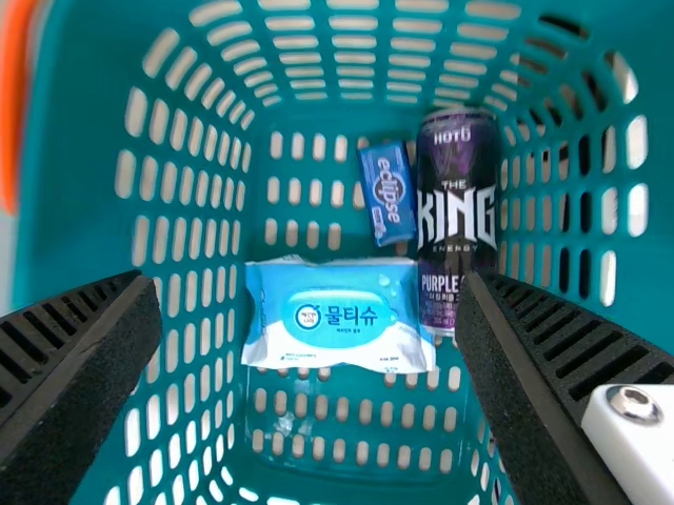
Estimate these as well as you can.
Query: Let me know whether the small blue packet at (384, 167) exceeds 2 centimetres in width. True or false?
Result: true
